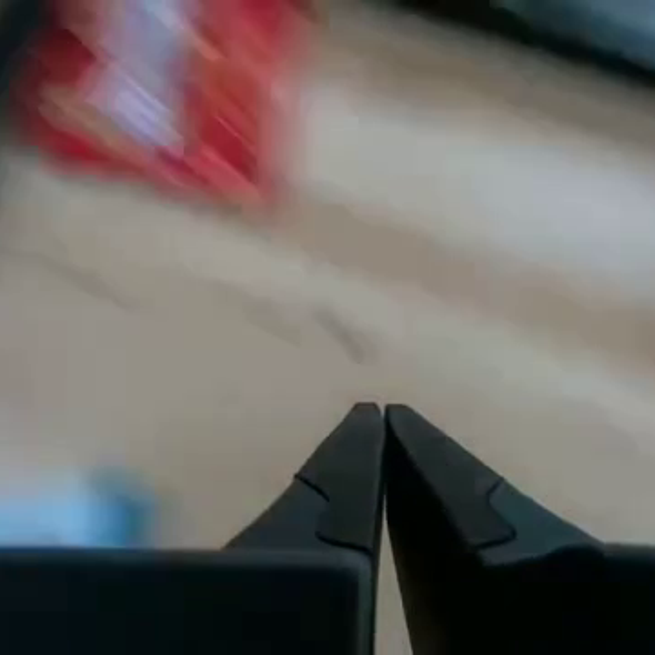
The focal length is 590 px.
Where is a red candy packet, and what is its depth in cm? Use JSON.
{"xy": [157, 84], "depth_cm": 18.0}
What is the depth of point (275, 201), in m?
0.175
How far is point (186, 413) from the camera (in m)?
0.156
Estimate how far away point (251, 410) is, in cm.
15.7
